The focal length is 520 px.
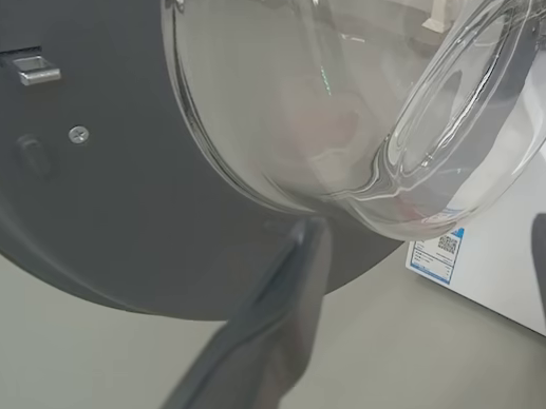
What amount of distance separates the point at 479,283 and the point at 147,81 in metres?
0.549

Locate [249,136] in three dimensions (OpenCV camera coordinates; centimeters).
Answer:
(-1.0, -3.1, 24.3)

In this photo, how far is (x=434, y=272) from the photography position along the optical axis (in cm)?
67.8

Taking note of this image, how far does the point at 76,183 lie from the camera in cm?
20.8

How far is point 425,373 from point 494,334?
0.365 ft

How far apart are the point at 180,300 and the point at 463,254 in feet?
1.479

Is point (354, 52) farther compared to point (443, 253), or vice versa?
point (443, 253)

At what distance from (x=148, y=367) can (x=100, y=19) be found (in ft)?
1.673

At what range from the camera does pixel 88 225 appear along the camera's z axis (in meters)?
0.220

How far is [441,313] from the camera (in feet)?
2.175

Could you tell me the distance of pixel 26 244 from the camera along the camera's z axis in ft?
0.701

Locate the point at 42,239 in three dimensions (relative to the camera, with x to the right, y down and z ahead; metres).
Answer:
(-0.078, 0.011, 0.213)

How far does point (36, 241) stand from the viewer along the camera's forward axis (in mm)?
213

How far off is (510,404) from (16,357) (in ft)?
1.763

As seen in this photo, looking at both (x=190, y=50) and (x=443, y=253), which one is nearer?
(x=190, y=50)

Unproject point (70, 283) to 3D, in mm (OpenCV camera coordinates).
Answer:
(-77, 30, 237)

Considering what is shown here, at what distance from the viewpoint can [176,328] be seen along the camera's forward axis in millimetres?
665

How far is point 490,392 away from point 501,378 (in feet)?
0.082

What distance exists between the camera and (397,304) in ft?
2.229

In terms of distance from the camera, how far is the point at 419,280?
706 millimetres
